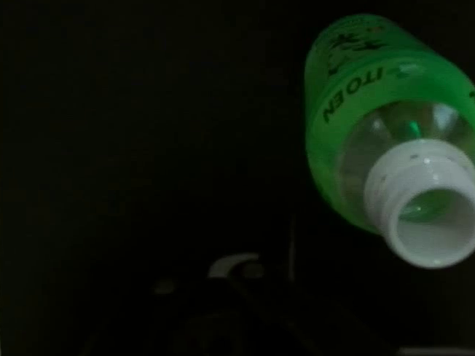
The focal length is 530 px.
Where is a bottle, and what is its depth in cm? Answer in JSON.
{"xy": [401, 138], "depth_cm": 15.4}
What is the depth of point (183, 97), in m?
0.33
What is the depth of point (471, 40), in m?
0.32
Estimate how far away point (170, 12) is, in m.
0.31
